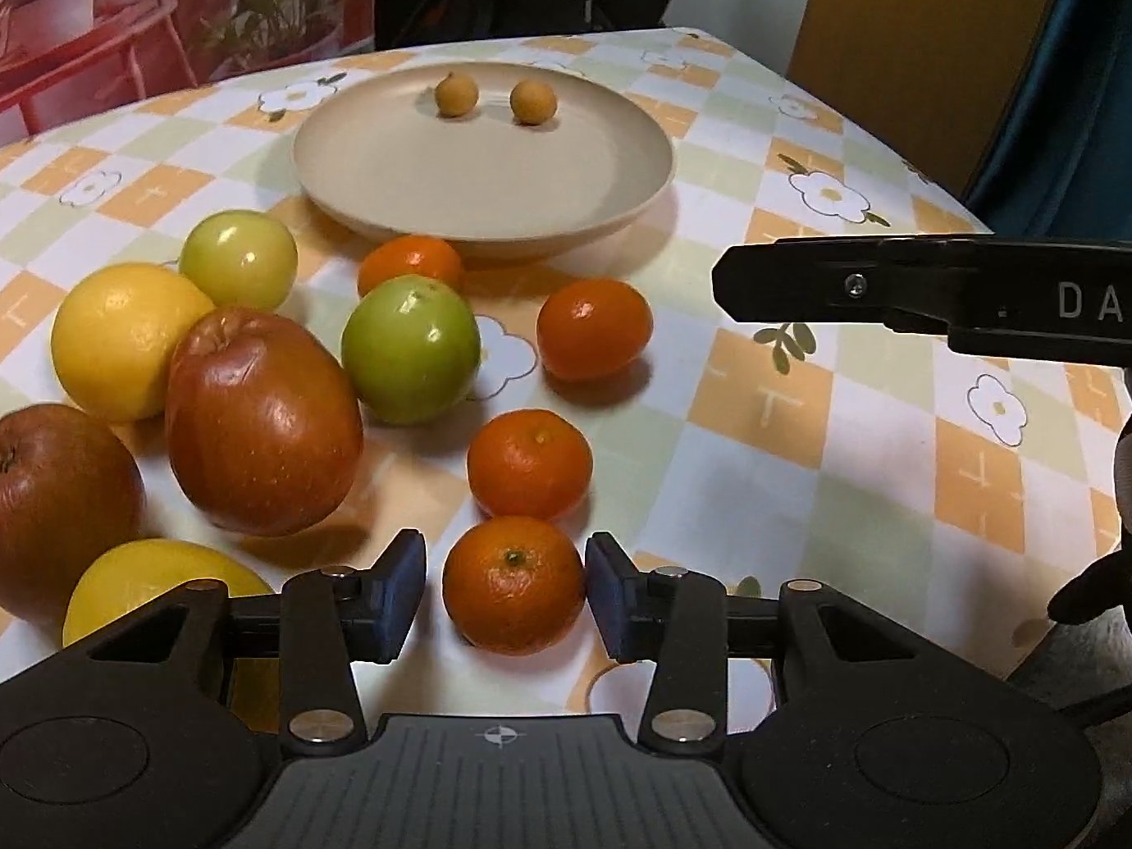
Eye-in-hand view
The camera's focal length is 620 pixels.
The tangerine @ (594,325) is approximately 4.1 cm in width.
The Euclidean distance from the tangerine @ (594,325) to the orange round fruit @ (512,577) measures 9.7 cm.
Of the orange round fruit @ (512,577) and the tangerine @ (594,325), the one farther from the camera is the tangerine.
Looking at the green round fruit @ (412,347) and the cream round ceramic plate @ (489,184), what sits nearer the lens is the green round fruit.
